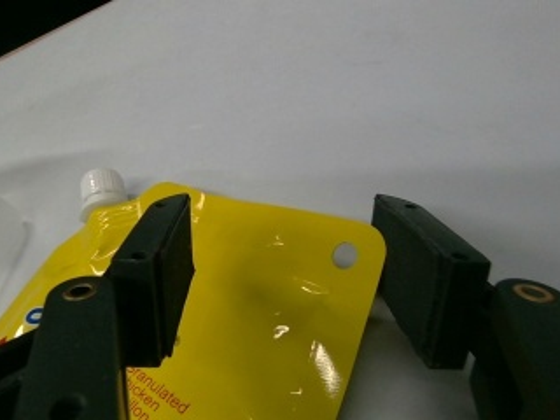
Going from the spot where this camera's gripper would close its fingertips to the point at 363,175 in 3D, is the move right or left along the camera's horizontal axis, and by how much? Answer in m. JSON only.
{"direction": "right", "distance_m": 0.029}

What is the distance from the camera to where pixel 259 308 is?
118 millimetres

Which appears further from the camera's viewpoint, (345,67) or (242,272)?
(345,67)

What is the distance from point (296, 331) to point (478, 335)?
0.167 feet

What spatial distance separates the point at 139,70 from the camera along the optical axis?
246 mm

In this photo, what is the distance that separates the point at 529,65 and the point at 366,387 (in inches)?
4.45

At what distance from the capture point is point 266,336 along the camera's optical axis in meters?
0.11

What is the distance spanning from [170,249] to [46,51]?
386mm

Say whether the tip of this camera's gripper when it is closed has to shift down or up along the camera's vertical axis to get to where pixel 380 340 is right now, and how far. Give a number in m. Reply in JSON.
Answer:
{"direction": "down", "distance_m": 0.029}

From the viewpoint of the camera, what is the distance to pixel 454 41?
14.7 cm

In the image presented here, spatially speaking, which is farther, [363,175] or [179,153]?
[179,153]

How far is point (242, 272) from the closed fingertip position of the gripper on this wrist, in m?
0.02

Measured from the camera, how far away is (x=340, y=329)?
106mm

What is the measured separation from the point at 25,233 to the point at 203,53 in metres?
0.15

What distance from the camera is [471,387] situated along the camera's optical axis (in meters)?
0.07

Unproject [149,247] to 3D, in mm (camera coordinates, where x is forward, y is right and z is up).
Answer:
(74, -26, -8)

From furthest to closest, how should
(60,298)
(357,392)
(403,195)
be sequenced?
(403,195), (357,392), (60,298)

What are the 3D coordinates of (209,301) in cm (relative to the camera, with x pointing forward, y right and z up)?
(12.6, -2.4, -3.1)

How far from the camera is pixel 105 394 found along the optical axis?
47 mm

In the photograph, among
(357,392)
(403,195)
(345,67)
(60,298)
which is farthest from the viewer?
(345,67)

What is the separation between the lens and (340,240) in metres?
0.10

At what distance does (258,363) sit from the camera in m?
0.11

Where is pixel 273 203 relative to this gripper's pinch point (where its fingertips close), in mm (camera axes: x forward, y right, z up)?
(31, -2, 9)

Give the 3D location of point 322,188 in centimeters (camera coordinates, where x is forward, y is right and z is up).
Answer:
(13.8, 1.5, 0.8)

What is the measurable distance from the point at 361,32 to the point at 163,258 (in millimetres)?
145

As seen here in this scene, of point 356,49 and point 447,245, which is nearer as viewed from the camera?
point 447,245

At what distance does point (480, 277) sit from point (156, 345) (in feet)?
0.20
